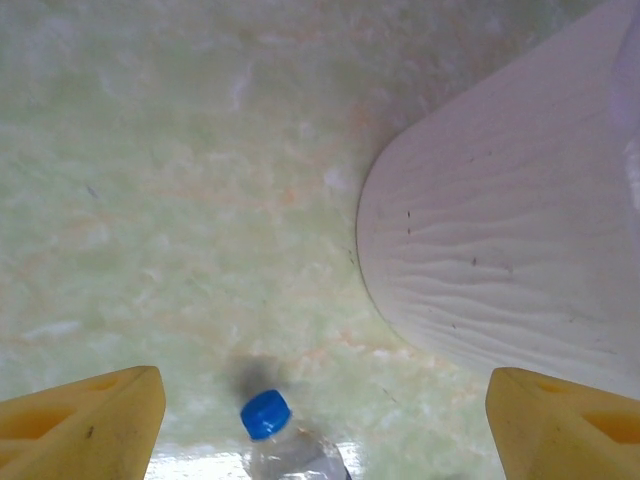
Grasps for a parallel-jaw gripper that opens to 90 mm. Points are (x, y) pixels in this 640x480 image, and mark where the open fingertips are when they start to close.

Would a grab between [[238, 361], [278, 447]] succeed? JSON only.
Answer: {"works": true}

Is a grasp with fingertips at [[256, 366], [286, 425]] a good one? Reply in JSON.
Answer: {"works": true}

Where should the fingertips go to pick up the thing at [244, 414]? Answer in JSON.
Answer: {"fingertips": [[232, 449], [286, 366]]}

